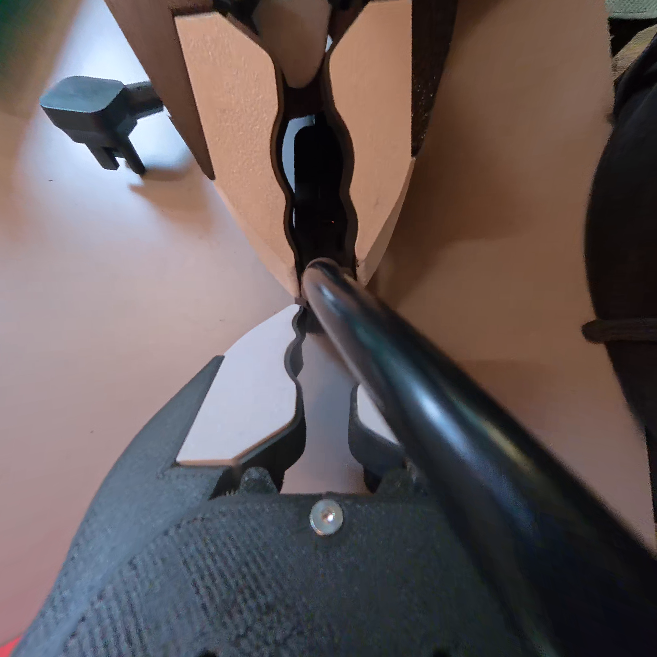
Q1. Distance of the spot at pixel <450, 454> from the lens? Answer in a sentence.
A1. The depth is 45 mm.

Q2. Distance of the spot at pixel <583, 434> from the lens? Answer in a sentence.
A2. The depth is 169 mm.

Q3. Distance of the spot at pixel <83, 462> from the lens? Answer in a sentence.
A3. The depth is 171 mm.

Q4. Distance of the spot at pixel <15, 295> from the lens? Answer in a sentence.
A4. The depth is 177 mm.

